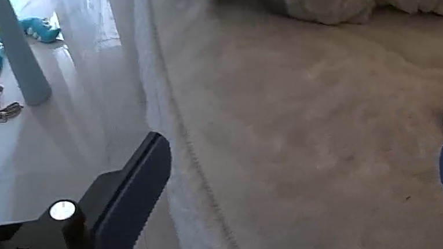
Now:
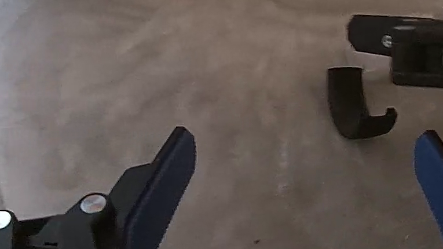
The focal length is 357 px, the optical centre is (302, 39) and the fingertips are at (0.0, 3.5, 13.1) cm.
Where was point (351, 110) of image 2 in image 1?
out of view
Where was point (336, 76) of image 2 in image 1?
out of view
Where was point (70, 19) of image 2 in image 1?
[258, 51]
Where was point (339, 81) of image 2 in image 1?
out of view
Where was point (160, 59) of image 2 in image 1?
[337, 86]
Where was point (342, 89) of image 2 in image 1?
out of view
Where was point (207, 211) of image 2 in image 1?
[373, 180]
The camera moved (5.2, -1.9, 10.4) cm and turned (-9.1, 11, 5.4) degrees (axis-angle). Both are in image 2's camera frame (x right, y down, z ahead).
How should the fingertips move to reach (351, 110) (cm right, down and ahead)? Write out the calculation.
Same point in image 1: out of view, so can't triangulate
Depth ≈ 17.9 cm
Right of the camera = (x - centre x) × depth / focal length = (351 - 302) × 17.9 / 357 = 2.5 cm
Down from the camera = (y - centre y) × depth / focal length = (110 - 39) × 17.9 / 357 = 3.6 cm
From the fingertips = (right, down, depth) - fingertips = (2.5, 3.6, 17.9) - (0.0, 3.5, 13.1) = (2.5, 0.1, 4.8) cm
If I closed now, would that point be between the fingertips? no
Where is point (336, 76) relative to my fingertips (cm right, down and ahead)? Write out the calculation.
Same point in image 1: out of view, so can't triangulate
Depth ≈ 19.4 cm
Right of the camera = (x - centre x) × depth / focal length = (336 - 302) × 19.4 / 357 = 1.8 cm
Down from the camera = (y - centre y) × depth / focal length = (76 - 39) × 19.4 / 357 = 2.0 cm
From the fingertips = (right, down, depth) - fingertips = (1.8, 2.0, 19.4) - (0.0, 3.5, 13.1) = (1.8, -1.5, 6.3) cm
If I closed now, would that point be between the fingertips? no
